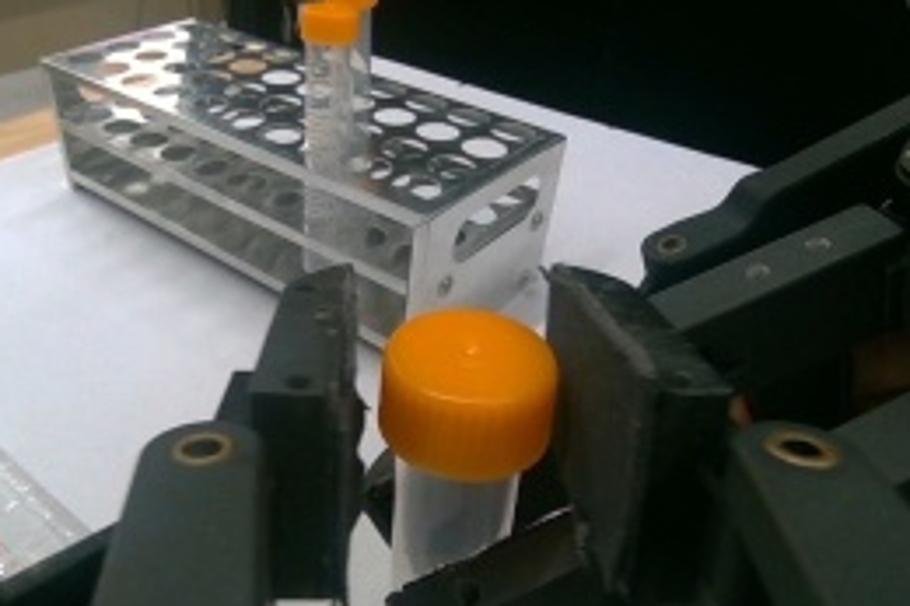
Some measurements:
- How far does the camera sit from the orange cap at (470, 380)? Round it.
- 9 cm
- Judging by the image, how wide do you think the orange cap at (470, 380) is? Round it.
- 2 cm
